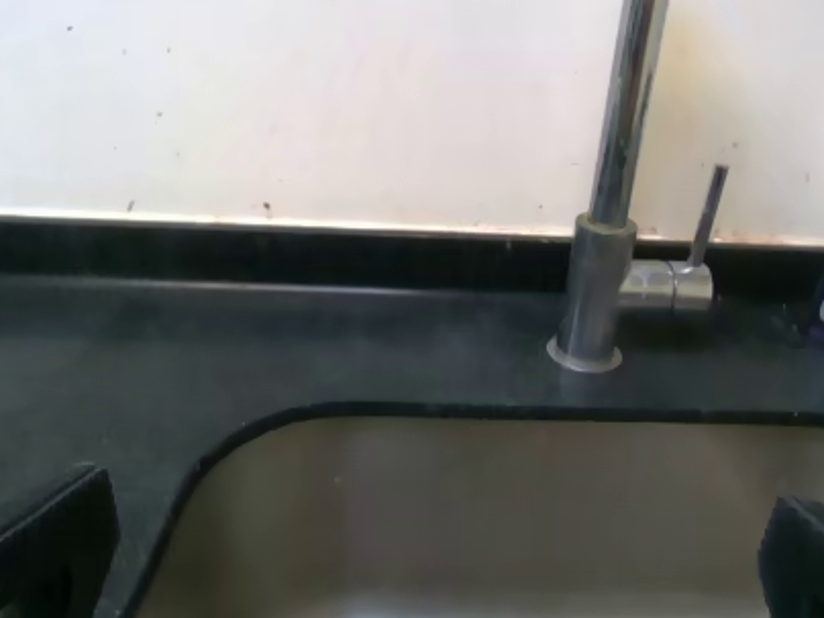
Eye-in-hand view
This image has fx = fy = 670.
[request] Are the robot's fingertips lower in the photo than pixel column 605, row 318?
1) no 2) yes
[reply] 2) yes
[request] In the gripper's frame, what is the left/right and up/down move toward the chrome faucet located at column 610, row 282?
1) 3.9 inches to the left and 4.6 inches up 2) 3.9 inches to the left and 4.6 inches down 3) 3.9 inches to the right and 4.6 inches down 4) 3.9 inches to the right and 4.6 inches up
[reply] 3) 3.9 inches to the right and 4.6 inches down
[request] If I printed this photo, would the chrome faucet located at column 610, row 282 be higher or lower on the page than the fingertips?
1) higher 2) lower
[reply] 1) higher
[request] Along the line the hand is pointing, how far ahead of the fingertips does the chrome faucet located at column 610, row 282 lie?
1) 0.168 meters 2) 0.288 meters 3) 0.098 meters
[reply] 2) 0.288 meters
